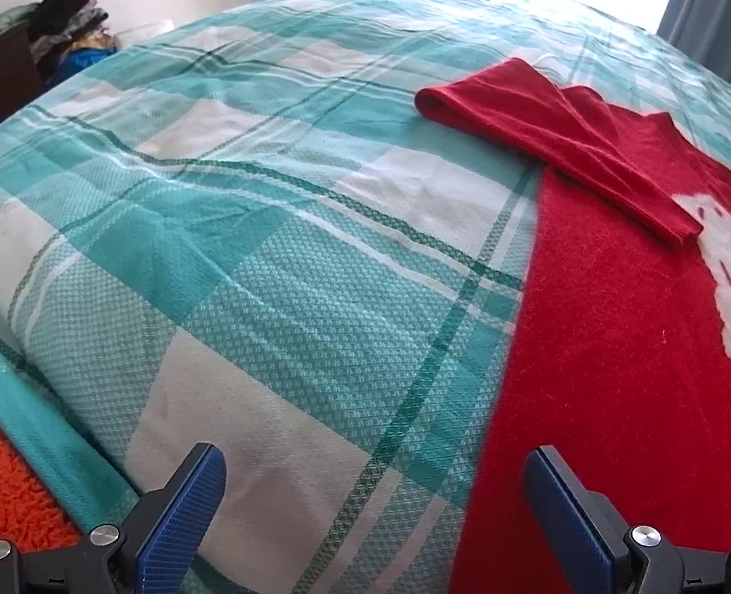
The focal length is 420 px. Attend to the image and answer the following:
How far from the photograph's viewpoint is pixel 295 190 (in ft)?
0.621

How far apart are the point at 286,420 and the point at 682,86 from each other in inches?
34.55

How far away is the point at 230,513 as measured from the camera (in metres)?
0.111

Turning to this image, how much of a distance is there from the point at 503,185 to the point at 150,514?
0.216 metres

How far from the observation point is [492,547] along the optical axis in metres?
0.100

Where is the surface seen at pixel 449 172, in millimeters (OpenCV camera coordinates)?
(45, -68, 216)

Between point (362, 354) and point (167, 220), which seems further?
point (167, 220)

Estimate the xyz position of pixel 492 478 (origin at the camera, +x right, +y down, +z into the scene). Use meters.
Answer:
(0.038, 0.053, 0.112)

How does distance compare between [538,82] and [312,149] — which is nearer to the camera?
[312,149]

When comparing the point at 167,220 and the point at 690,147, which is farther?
the point at 690,147

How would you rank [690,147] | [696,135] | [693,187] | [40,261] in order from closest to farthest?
[40,261]
[693,187]
[690,147]
[696,135]

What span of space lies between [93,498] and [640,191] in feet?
1.048

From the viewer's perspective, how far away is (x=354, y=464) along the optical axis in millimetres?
114

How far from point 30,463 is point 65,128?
0.284 metres

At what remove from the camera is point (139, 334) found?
0.427 feet

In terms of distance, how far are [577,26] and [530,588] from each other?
37.81 inches

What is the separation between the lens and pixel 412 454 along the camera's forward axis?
0.378ft

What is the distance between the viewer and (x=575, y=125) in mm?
258

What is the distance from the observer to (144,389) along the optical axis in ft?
0.404

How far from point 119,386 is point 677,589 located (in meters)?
0.163

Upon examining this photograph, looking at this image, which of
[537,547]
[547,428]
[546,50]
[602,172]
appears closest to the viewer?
[537,547]

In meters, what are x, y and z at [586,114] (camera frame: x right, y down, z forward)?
(0.188, -0.162, 0.299)

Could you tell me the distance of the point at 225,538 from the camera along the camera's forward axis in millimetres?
109
